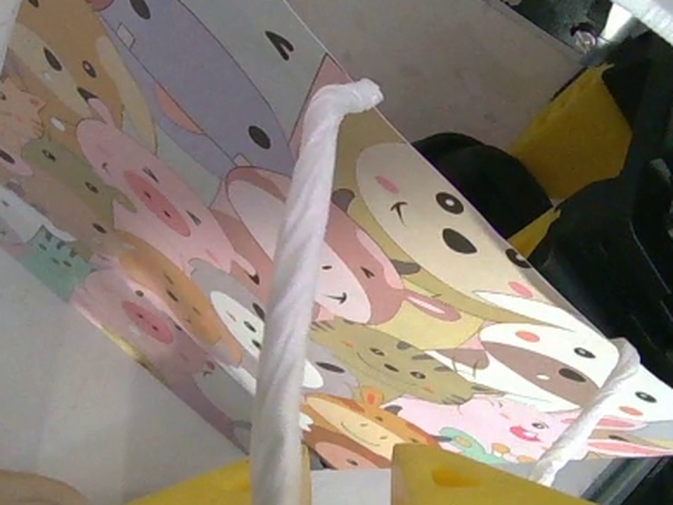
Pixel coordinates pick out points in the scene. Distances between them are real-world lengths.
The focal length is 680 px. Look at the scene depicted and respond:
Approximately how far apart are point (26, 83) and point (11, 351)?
0.563 feet

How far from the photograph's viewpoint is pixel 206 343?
27.9cm

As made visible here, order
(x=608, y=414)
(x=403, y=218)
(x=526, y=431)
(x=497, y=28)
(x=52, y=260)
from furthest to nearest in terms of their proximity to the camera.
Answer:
(x=52, y=260)
(x=497, y=28)
(x=526, y=431)
(x=608, y=414)
(x=403, y=218)

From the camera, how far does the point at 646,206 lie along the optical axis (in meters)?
0.16

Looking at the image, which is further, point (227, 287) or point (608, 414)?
point (227, 287)

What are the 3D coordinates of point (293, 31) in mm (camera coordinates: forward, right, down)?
(120, -8, -39)

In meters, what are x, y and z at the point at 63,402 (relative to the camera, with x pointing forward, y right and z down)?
(0.323, -0.129, 0.070)

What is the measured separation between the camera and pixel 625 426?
6.76 inches

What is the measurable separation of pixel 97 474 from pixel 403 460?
11.00 inches

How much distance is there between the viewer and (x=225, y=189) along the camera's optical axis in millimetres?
170

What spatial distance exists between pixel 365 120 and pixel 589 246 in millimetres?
71

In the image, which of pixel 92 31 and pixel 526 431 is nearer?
pixel 92 31

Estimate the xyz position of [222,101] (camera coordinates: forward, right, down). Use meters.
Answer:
(0.144, -0.024, -0.032)

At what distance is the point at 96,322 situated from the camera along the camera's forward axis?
33.7 cm

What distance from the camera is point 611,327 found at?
0.557 ft

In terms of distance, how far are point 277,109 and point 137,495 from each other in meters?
0.26

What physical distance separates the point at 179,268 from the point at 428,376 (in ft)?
0.30

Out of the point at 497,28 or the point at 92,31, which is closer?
the point at 92,31

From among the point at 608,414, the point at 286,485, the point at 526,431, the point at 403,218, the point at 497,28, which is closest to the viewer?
the point at 286,485

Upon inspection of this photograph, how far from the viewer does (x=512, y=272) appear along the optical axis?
0.14m

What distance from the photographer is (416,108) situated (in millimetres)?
288

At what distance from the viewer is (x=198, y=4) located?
0.420 ft

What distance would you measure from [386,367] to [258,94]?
101 millimetres
